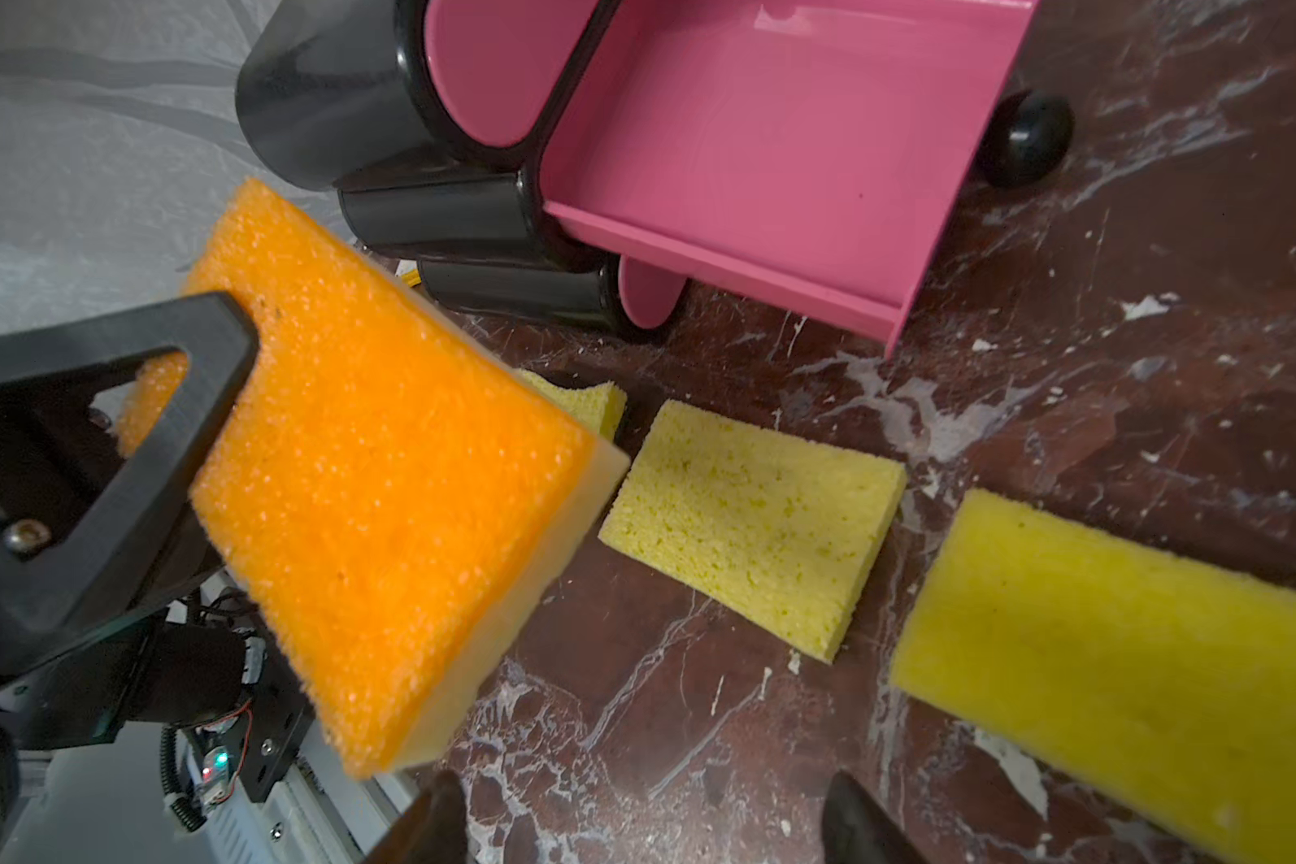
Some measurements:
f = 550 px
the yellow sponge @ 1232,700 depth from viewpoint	141 mm
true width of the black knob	28 mm
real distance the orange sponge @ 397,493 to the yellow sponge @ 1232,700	209 mm
